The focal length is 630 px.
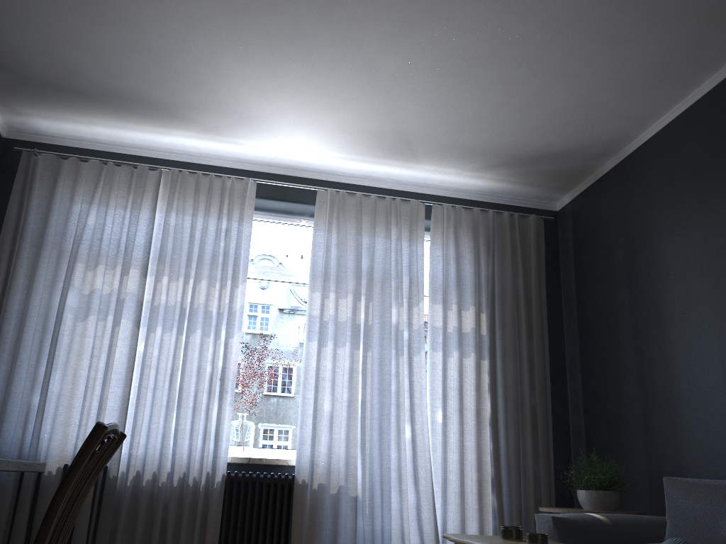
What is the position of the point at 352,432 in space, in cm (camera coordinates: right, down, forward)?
(-7, 100, 416)

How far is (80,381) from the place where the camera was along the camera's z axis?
3.98 metres

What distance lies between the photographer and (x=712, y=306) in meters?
3.44

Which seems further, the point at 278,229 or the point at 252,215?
the point at 278,229

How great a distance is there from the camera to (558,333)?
4946 millimetres

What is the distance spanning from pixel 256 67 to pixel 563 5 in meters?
1.72

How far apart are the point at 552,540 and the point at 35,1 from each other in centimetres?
379

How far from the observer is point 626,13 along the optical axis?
3.15 m

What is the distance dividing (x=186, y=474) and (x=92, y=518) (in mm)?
591

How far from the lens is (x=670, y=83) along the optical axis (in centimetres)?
367

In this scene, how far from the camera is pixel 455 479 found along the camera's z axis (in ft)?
14.0

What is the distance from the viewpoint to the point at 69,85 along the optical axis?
3.93m

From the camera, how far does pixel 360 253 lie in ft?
14.9

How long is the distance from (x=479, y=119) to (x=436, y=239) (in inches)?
40.0

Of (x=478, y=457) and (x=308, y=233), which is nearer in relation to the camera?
(x=478, y=457)

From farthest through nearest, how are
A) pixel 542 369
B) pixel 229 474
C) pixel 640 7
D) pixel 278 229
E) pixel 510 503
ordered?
pixel 278 229, pixel 542 369, pixel 510 503, pixel 229 474, pixel 640 7

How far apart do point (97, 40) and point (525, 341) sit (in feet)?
11.1

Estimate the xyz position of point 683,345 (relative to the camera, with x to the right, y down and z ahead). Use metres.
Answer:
(1.85, 0.37, 3.64)

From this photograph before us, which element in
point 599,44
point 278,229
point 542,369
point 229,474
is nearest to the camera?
point 599,44

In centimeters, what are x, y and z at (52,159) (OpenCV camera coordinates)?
(-213, -84, 431)

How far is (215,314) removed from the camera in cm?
424

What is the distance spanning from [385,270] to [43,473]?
254 cm

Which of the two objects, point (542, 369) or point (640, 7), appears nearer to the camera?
point (640, 7)
